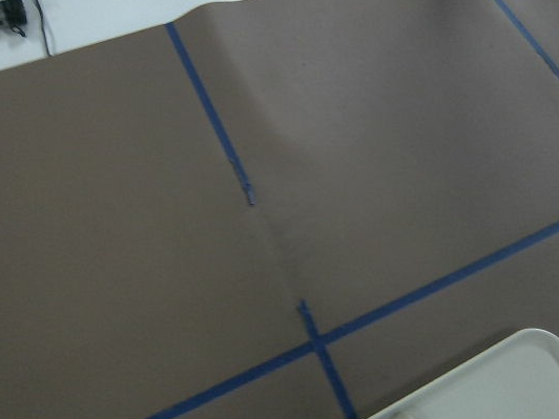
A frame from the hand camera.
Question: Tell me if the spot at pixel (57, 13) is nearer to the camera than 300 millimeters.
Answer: nope

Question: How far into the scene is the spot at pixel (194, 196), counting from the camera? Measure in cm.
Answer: 49.5 centimeters

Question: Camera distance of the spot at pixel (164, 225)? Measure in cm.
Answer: 48.1 centimeters

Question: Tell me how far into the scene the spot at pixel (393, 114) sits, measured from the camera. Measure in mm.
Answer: 549 millimeters

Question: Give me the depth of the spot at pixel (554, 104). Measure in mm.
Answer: 569 millimeters

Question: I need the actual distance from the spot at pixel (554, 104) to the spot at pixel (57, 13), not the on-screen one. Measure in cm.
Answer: 59.7 centimeters

